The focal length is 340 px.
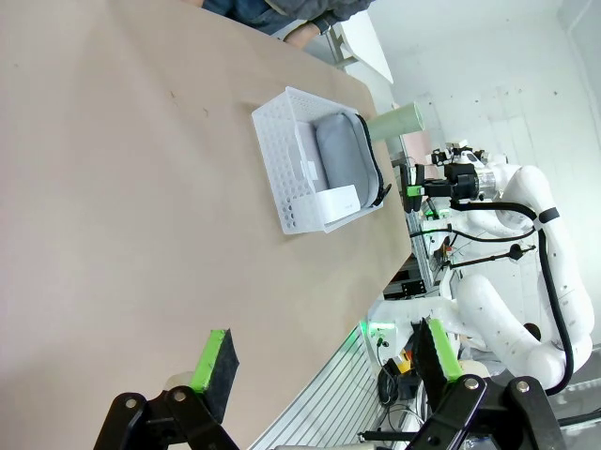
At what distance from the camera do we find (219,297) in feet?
1.232

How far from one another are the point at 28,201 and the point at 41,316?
9.3cm

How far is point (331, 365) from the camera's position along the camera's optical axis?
2.685ft

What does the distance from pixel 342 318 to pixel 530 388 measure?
54.1 centimetres

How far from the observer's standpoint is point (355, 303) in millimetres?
662

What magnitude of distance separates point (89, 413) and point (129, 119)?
28.3 centimetres

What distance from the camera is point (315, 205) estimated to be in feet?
1.521

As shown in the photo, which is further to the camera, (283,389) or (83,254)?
(283,389)

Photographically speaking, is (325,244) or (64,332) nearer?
(64,332)

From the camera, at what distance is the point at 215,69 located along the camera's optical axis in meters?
0.434

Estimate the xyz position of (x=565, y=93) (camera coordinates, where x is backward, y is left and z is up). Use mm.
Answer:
(-2040, -2204, 1137)

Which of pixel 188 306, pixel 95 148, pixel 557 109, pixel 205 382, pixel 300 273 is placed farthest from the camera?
pixel 557 109

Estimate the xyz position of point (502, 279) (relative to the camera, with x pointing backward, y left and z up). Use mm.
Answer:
(-2642, -1801, -444)

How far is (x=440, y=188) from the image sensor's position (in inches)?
28.97

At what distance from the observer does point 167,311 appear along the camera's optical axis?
1.027ft

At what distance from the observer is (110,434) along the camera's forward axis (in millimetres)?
72

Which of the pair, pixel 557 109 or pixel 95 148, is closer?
pixel 95 148

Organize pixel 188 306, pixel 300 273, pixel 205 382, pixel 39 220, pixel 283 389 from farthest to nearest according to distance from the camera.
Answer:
pixel 300 273, pixel 283 389, pixel 188 306, pixel 39 220, pixel 205 382

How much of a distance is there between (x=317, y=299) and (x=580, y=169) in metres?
2.876

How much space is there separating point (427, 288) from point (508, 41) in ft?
7.131

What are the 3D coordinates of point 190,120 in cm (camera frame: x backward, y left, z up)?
(-38.2, 13.3, 13.2)

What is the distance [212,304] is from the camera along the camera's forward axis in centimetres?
36.5

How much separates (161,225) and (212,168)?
4.33 inches
